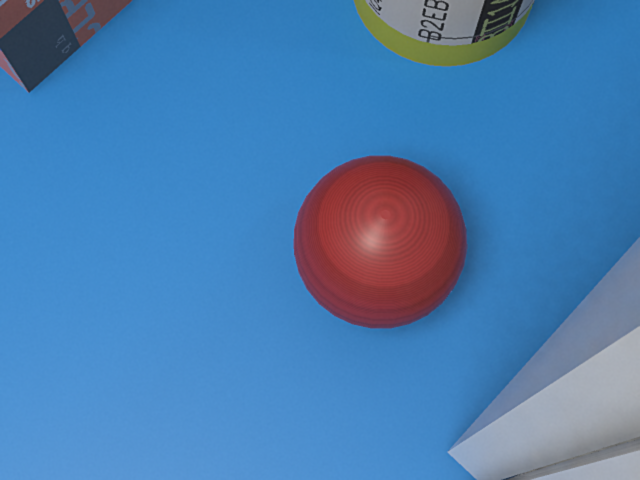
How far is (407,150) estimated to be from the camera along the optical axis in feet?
1.054

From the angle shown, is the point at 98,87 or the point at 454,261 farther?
the point at 98,87

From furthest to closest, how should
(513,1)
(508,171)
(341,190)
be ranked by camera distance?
(508,171) → (513,1) → (341,190)

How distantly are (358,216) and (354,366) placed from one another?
5.9 cm

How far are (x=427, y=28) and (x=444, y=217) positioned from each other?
73 mm

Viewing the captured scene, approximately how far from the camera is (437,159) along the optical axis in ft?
1.051

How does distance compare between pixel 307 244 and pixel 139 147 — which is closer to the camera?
pixel 307 244

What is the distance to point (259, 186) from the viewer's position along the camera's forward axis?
317 millimetres

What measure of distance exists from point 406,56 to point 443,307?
8.7cm

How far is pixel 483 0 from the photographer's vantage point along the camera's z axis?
29.0cm

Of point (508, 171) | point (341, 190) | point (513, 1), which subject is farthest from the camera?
point (508, 171)

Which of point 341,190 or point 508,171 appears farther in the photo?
point 508,171

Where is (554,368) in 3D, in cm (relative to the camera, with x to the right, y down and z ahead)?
(4.4, 2.4, 18.2)

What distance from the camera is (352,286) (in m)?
0.265

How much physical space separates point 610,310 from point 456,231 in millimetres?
98

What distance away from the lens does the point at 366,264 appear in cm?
26.1

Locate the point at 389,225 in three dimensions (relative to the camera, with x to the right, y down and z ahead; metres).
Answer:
(0.019, -0.004, 0.260)

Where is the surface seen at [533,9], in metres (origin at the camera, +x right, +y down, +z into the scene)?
(0.074, -0.080, 0.337)

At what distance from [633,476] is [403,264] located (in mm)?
131

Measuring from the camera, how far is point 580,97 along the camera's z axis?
327 mm

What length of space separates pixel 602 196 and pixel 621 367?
0.195m

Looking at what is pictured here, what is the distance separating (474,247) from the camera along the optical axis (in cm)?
31.2

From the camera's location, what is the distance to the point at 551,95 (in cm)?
32.7
